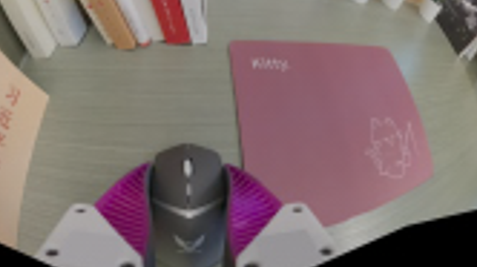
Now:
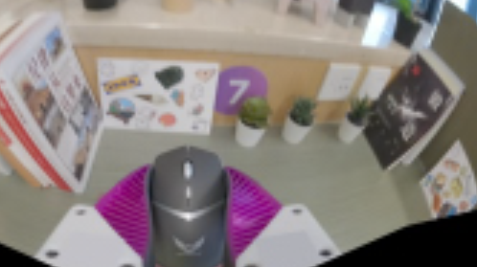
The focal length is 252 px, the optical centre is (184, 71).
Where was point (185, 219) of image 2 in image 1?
moved
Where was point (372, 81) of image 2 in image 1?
out of view
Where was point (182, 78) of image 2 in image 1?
out of view
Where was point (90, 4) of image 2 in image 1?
out of view
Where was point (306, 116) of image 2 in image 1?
out of view
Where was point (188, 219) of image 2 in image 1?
moved
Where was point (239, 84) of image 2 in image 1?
out of view
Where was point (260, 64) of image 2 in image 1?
out of view
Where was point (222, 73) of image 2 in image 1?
out of view
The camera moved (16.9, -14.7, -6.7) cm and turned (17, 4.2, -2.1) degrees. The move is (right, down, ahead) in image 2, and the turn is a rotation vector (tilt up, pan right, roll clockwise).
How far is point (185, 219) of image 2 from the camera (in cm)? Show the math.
Match in image 1: it moved, so can't triangulate
Depth by eye ≈ 10.7 cm
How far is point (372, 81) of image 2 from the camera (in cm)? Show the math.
Match in image 1: out of view, so can't triangulate
Depth by eye ≈ 46.1 cm
